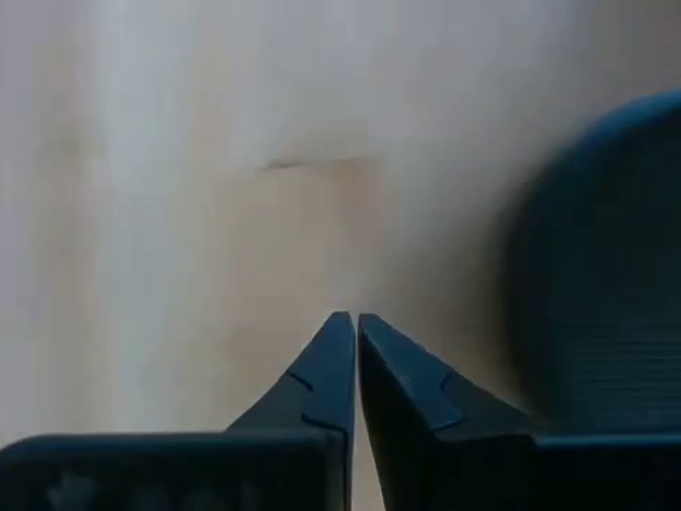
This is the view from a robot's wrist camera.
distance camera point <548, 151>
around 12.1 centimeters
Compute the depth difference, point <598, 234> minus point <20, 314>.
around -3.4 centimeters
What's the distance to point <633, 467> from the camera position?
around 3.6 centimeters
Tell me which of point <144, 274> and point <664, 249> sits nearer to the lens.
point <664, 249>
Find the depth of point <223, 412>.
around 12.9 centimeters
